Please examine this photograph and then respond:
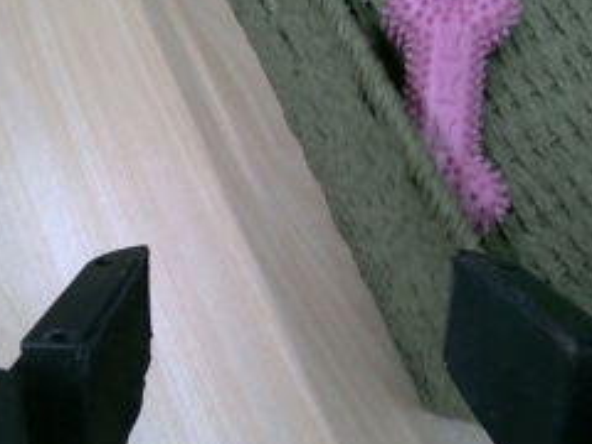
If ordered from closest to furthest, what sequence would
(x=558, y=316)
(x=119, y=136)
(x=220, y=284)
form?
(x=558, y=316)
(x=220, y=284)
(x=119, y=136)

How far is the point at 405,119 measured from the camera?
0.431 ft

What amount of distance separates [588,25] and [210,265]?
0.686 feet

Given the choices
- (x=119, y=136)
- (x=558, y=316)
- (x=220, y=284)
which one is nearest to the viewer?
(x=558, y=316)

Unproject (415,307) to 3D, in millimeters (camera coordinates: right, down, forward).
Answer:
(39, 28, 179)

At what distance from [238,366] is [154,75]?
15.3 cm

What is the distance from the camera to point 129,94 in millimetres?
272

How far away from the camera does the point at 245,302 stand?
0.241 meters

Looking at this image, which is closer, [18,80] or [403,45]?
[403,45]

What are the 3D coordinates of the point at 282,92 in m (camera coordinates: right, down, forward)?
(-0.007, -0.059, 0.249)

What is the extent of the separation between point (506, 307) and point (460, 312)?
15mm

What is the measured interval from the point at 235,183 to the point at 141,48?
0.093 meters

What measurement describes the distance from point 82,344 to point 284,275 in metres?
0.179

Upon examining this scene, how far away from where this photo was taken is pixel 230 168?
0.848 ft

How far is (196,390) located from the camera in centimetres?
23.1

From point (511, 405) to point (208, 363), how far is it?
0.562ft

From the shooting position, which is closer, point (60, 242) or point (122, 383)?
point (122, 383)

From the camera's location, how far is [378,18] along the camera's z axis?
27.5cm

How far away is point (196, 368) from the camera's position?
0.234 meters

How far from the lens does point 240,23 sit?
27.7cm

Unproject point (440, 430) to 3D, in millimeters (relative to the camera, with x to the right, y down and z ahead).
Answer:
(59, 87, 224)

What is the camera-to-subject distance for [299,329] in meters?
0.237
